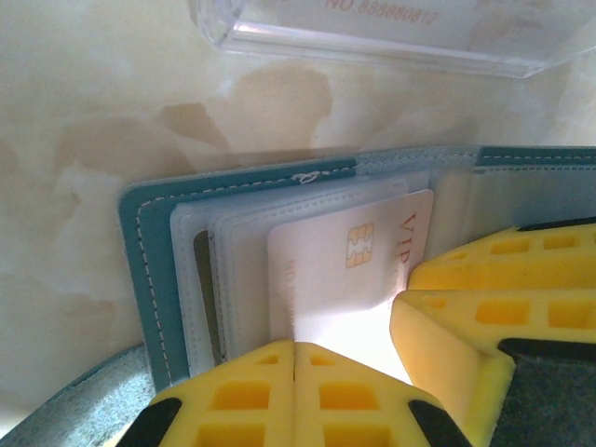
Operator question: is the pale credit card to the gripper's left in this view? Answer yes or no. no
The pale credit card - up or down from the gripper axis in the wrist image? up
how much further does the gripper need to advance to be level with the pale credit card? approx. 1.2 centimetres
